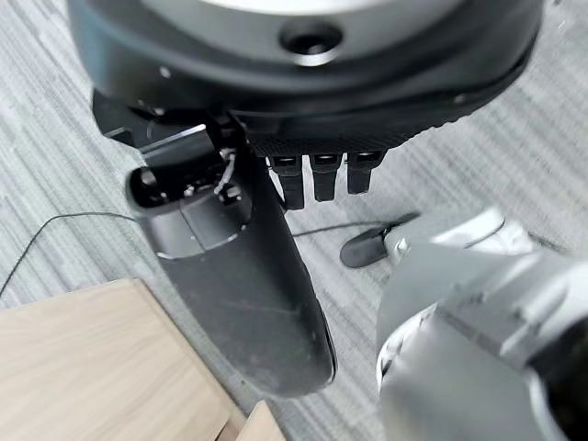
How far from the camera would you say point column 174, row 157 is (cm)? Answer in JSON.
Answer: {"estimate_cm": 6.3}
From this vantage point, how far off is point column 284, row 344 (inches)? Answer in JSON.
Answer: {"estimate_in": 3.7}
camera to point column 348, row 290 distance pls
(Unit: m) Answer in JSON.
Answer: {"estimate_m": 0.595}
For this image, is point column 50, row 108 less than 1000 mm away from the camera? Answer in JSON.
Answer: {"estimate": true}
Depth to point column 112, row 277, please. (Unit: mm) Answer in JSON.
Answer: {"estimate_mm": 693}
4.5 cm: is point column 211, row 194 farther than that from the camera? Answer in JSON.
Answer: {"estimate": true}
